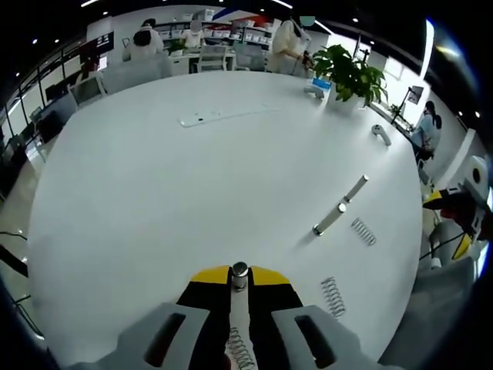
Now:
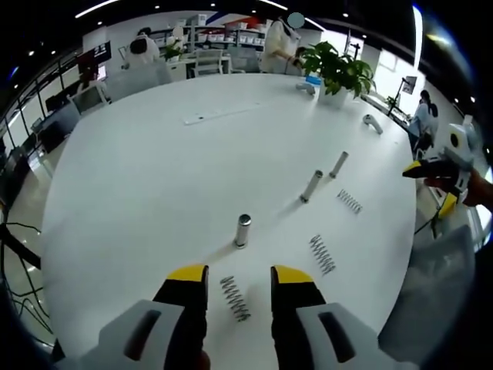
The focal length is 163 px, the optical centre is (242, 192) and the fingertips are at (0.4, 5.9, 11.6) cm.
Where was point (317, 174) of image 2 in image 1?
[339, 208]
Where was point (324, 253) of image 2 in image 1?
[335, 296]
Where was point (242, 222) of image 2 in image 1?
[237, 273]
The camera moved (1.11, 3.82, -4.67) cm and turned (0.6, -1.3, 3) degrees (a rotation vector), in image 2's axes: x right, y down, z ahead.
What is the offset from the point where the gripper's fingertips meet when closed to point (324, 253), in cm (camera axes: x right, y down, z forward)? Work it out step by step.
In image 1: (335, 296)
Lens distortion: too large to triangulate
Depth by eye ≈ 18.7 cm
Right of the camera ≈ 11.0 cm
Down from the camera ≈ 8.3 cm
From the fingertips = (right, down, depth) - fingertips = (11.0, 8.3, 18.7) - (0.4, 5.9, 11.6) = (10.6, 2.4, 7.1) cm
Is that point where the fingertips would close? no
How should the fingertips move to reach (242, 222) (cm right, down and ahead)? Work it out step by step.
In image 1: (237, 273)
Lens distortion: too large to triangulate
Depth by eye ≈ 14.6 cm
Right of the camera = (x - centre x) · depth / focal length = (242 - 242) · 14.6 / 163 = 0.0 cm
Down from the camera = (y - centre y) · depth / focal length = (222 - 192) · 14.6 / 163 = 2.7 cm
From the fingertips = (right, down, depth) - fingertips = (0.0, 2.7, 14.6) - (0.4, 5.9, 11.6) = (-0.4, -3.2, 3.0) cm
Is that point where the fingertips would close? no
